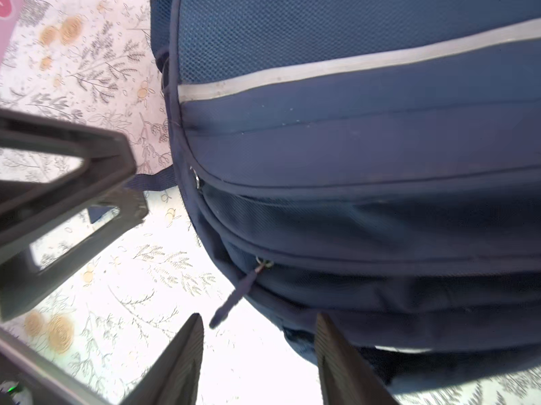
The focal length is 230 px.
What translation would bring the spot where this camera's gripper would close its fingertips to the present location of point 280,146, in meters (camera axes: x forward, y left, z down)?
(0.023, -0.011, -0.076)

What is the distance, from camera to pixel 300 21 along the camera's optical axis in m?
0.118

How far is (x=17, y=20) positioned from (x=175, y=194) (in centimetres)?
38.3

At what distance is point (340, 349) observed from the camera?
0.073 metres

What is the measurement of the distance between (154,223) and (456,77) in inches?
10.01

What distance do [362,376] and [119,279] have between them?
253 mm

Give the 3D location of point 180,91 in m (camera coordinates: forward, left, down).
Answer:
(0.126, 0.051, -0.059)

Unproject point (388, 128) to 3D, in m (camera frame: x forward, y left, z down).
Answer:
(0.111, -0.056, -0.034)

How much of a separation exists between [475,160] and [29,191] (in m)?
0.186

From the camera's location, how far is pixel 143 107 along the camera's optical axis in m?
0.251

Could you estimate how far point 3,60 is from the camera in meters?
0.306

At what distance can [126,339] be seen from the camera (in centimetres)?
22.6

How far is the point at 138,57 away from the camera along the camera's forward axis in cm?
26.0

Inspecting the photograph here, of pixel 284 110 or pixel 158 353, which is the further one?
pixel 158 353

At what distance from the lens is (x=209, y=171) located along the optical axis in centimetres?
12.0

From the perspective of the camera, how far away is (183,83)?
0.411 feet

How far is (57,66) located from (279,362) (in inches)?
16.68

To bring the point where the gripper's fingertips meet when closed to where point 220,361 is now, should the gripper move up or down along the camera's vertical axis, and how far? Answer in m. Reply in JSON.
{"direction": "down", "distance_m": 0.086}

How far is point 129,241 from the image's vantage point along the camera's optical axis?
237 mm

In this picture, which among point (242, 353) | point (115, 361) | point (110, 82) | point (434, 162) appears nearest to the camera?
point (434, 162)

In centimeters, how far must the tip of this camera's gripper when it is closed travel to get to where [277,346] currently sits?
12.4

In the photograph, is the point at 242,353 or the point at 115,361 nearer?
the point at 242,353

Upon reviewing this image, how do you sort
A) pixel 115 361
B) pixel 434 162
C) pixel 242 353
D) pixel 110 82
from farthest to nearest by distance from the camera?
pixel 110 82, pixel 115 361, pixel 242 353, pixel 434 162

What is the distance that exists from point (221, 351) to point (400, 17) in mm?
256

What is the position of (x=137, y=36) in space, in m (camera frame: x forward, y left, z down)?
(0.264, 0.162, -0.189)

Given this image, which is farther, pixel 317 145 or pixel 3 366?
pixel 3 366

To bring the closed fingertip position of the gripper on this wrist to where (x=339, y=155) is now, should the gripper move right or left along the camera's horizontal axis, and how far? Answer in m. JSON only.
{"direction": "right", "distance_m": 0.039}
